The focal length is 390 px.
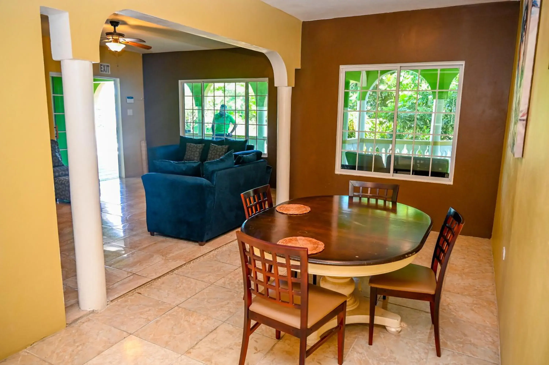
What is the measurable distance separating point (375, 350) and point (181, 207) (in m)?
2.60

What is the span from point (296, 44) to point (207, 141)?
2749 millimetres

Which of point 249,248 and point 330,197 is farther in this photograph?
point 330,197

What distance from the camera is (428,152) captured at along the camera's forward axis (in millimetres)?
4984

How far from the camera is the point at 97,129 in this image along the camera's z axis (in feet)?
35.6

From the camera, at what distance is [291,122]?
578 cm

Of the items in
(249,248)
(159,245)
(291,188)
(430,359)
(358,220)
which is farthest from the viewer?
(291,188)

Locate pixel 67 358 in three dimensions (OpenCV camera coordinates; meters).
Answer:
(-1.27, 1.08, 2.38)

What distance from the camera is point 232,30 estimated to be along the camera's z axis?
158 inches

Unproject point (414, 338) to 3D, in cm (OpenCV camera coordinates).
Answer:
(95, 106, 263)

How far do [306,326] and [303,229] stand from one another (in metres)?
0.74

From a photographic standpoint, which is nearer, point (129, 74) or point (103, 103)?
point (129, 74)

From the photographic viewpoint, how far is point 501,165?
4500mm

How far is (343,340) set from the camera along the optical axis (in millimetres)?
2381

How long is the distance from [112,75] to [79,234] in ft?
19.3

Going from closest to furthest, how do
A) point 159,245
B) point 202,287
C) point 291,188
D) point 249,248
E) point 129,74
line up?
point 249,248, point 202,287, point 159,245, point 291,188, point 129,74

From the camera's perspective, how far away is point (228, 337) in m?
2.62

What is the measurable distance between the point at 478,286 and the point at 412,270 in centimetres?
121

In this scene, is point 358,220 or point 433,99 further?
point 433,99

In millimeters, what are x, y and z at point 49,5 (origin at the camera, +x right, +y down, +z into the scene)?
(-1357, -1065, 2330)

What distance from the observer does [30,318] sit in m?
2.49

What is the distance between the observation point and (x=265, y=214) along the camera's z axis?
9.64 feet

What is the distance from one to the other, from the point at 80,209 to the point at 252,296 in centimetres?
139
